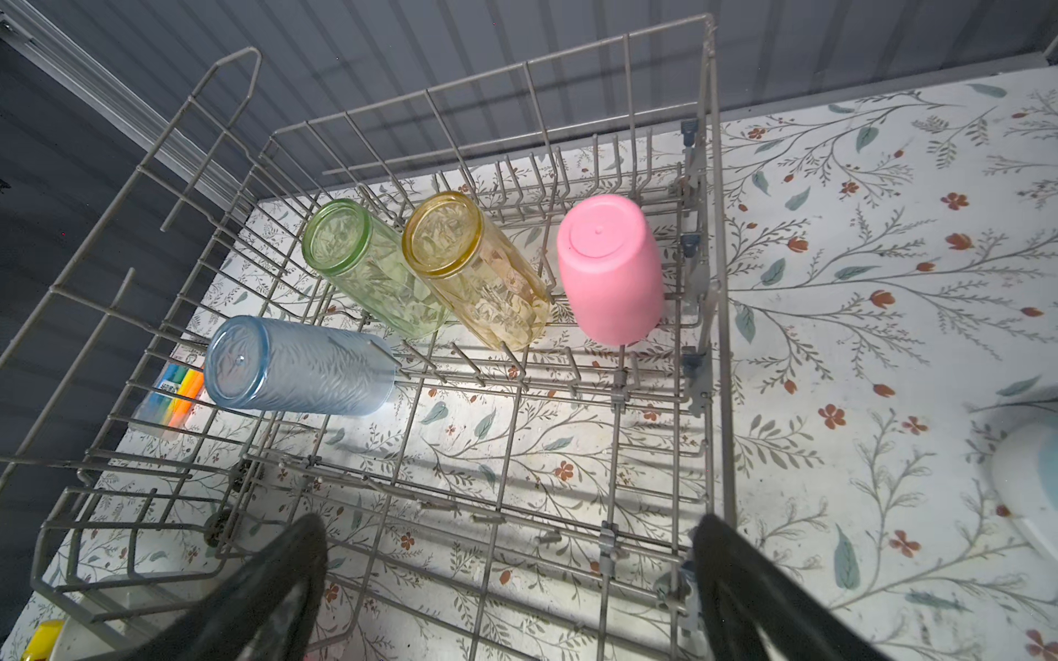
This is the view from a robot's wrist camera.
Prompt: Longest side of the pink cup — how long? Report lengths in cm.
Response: 11.5 cm or so.

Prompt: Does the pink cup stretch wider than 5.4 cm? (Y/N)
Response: Y

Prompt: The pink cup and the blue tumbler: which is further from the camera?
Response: the blue tumbler

